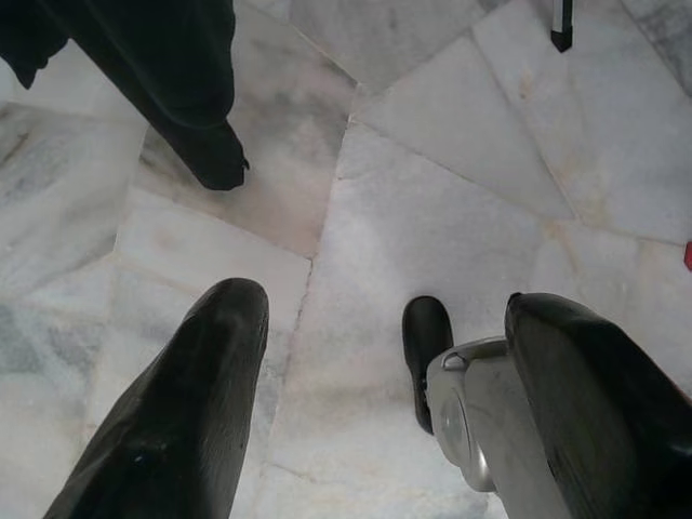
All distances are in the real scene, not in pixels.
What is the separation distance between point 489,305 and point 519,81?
1.161 ft

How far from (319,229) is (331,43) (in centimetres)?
30.3

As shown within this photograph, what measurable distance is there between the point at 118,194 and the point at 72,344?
23.9 cm

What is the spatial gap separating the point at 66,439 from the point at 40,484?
7.3cm

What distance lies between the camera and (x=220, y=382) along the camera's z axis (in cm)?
6.4

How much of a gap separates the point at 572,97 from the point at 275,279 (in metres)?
0.54

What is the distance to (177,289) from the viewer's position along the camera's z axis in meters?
0.66

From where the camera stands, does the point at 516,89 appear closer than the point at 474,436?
No

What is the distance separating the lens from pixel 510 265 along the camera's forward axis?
65.1 centimetres

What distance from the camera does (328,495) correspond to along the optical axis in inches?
24.71

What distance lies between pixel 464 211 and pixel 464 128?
13.1cm

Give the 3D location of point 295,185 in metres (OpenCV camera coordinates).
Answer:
(-0.083, -0.112, 0.672)

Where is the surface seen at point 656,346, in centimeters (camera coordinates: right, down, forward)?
(44.4, 12.7, 63.4)

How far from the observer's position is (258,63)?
70.0 cm

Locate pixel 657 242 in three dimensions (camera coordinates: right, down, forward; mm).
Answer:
(458, -24, 652)

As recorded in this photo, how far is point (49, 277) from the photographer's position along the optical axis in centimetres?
67.5

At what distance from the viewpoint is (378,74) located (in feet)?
2.27

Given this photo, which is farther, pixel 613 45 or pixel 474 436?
pixel 613 45

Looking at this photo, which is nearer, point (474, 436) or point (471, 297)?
point (474, 436)

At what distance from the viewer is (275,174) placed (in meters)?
0.68

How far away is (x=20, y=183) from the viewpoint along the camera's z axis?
69.8cm
